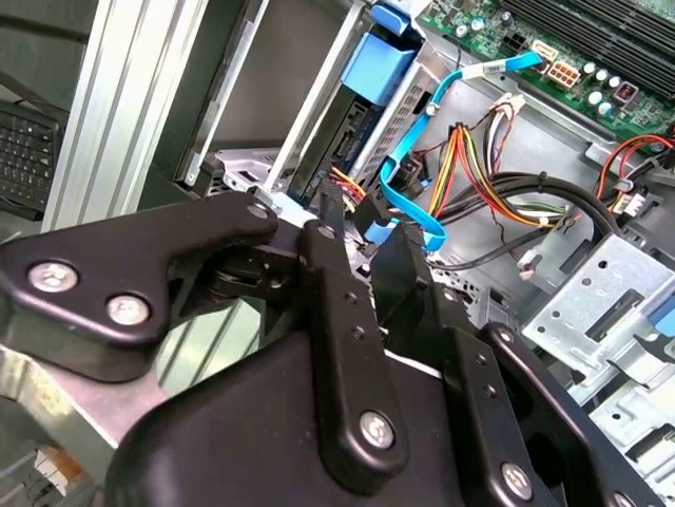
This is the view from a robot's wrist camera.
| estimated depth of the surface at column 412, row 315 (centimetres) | 12 |
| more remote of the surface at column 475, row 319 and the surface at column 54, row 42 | surface at column 54, row 42 |
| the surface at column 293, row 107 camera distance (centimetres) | 34 |
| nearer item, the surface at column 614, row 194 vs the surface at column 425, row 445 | surface at column 425, row 445 |
